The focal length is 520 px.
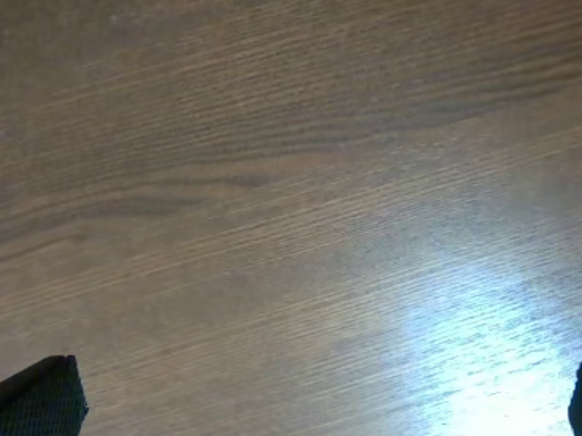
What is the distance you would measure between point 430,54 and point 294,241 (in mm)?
121

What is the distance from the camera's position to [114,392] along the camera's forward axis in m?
0.29

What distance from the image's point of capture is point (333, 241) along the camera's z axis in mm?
277

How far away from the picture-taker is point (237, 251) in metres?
0.28

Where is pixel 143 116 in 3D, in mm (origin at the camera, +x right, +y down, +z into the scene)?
(-73, -51, 260)

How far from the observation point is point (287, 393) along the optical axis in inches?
11.55

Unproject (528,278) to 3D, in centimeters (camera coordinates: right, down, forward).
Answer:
(13.6, 3.4, 28.6)

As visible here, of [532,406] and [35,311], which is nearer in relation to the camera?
[35,311]

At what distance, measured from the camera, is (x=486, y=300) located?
288 mm

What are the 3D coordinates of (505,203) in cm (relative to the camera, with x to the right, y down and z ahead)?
(11.9, -0.8, 27.7)

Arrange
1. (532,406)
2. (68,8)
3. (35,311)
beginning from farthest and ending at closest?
(532,406), (35,311), (68,8)

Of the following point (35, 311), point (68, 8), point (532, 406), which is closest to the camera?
point (68, 8)

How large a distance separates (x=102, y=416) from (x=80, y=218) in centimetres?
11.1

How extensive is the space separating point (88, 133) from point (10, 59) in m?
0.05

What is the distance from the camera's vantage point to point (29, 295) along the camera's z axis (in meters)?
0.28

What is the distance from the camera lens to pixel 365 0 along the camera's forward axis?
0.25 metres

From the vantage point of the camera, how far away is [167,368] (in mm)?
287

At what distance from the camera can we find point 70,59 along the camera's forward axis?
9.96 inches

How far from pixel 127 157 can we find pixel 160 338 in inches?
3.86

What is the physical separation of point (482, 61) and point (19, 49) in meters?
0.23

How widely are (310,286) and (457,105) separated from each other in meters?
0.12

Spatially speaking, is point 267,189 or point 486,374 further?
point 486,374
